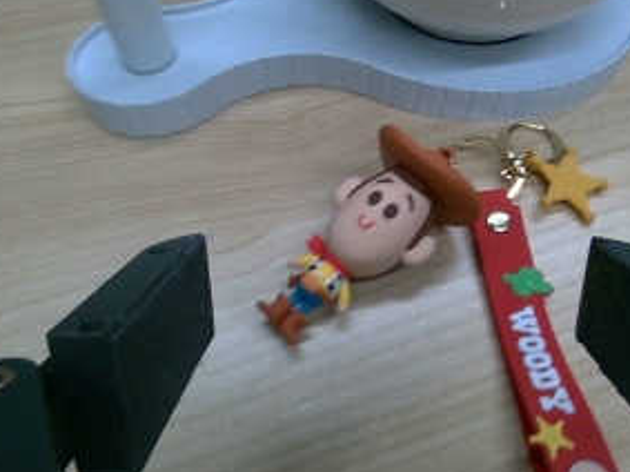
[request] What's the difference between how far point (504, 94) is and how far the red strap near (535, 359) is from the camera in millimetres? Leave out the unit.
[reply] 44
[request] For point (557, 16) and point (23, 99), whose distance to the camera is larger?
[reply] point (23, 99)
[request] How far do you reckon point (575, 165) is from point (566, 139) in millimetres? Leave out the unit.
[reply] 18
[request] Which sits in front relative to the camera, point (261, 266) or point (566, 139)?
[reply] point (261, 266)
[request] What's the distance to the yellow star near (568, 183) from the camera position in millimetres? Leave out the unit.
[reply] 165
